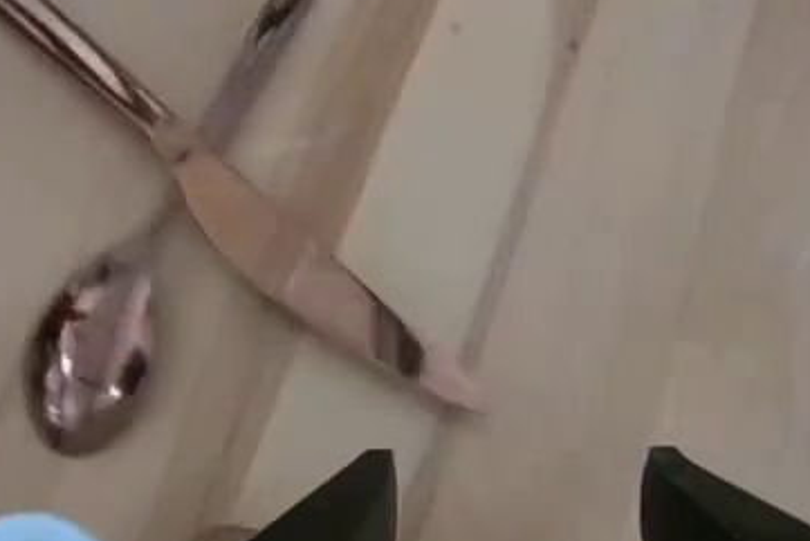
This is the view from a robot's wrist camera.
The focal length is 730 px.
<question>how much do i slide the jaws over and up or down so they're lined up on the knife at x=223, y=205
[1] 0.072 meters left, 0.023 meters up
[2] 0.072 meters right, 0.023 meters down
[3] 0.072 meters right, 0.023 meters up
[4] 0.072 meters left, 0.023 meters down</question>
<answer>[1]</answer>
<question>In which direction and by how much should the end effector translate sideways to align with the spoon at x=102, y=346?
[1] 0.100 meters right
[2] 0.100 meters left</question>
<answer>[2]</answer>
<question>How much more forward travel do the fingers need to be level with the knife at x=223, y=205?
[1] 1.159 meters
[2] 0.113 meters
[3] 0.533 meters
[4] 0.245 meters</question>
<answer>[2]</answer>
